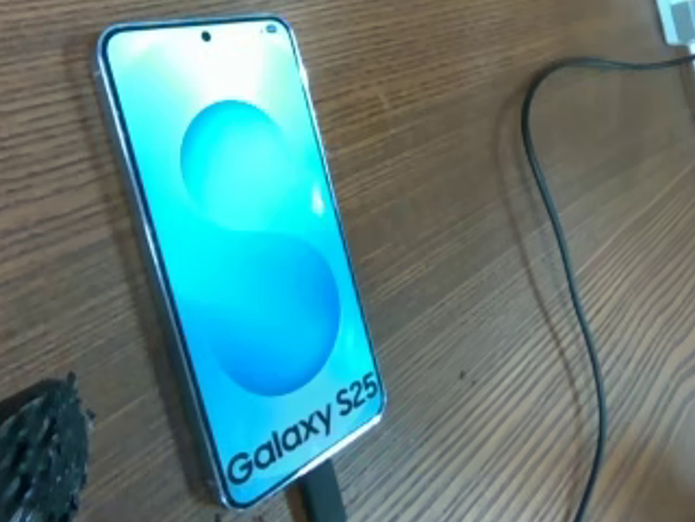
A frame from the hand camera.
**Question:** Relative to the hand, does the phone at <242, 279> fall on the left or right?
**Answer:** left

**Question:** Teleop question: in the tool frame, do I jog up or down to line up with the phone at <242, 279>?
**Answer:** down

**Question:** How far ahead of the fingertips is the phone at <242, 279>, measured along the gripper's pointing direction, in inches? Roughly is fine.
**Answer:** 4

